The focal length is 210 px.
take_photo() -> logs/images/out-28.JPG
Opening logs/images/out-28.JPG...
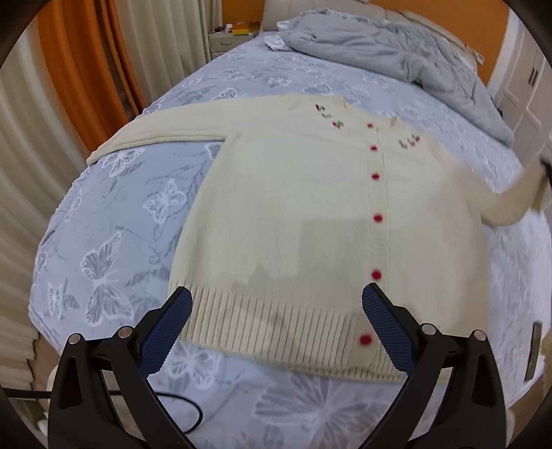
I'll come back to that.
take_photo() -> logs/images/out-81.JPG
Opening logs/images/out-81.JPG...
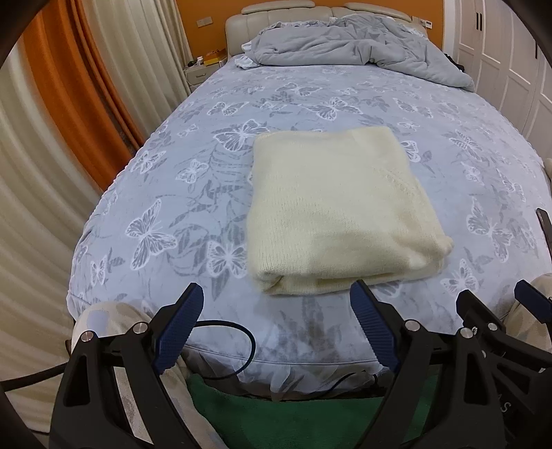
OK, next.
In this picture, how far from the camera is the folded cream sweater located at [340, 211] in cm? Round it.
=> 21 cm, roughly.
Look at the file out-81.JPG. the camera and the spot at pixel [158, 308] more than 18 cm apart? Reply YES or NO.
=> YES.
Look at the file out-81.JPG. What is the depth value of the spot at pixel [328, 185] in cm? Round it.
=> Around 23 cm.
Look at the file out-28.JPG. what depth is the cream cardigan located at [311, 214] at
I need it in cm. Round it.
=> It's about 28 cm away.
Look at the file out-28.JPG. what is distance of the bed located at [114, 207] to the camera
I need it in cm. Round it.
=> I'd estimate 28 cm.
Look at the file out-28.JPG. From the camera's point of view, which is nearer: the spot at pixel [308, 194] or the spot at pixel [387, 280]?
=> The spot at pixel [387, 280] is closest.
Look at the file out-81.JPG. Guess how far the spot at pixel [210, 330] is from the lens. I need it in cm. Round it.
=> The depth is 23 cm.
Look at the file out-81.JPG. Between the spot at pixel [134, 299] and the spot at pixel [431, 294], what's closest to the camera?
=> The spot at pixel [431, 294].
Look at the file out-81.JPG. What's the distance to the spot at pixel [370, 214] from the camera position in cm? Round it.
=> The depth is 20 cm.
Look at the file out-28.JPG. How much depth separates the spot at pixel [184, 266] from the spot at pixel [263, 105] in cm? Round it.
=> The gap is 19 cm.
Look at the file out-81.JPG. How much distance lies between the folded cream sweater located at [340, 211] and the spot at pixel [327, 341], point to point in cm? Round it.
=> The distance is about 14 cm.
